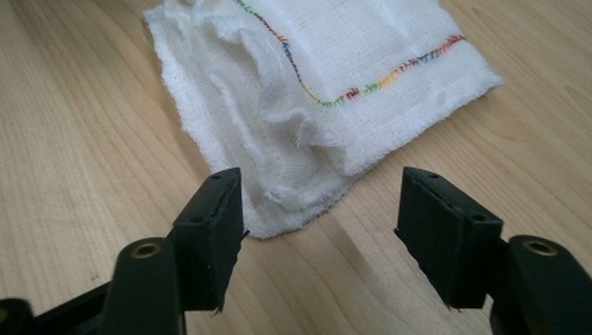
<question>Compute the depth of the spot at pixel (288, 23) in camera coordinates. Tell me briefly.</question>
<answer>The depth is 153 mm.</answer>
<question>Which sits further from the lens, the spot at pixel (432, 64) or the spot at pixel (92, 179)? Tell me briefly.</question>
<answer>The spot at pixel (432, 64) is the farther one.</answer>
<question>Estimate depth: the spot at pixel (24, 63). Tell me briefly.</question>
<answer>About 147 mm.</answer>
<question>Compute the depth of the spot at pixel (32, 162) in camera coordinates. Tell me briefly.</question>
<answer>Roughly 127 mm from the viewpoint.</answer>
